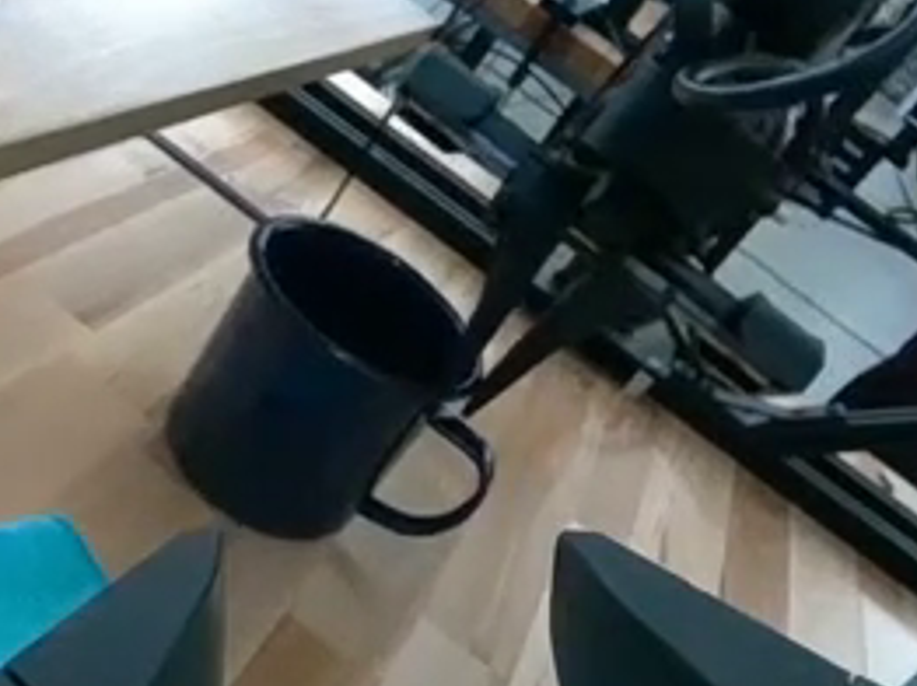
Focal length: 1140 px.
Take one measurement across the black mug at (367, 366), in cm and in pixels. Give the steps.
Real size ~ 11.5 cm
Opposite edges: (285, 536), (414, 272)
Size in the image = sqrt((414 - 285)**2 + (536 - 272)**2) = 294 px
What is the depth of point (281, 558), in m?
0.441
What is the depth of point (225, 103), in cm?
36.9
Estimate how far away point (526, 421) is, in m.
0.635
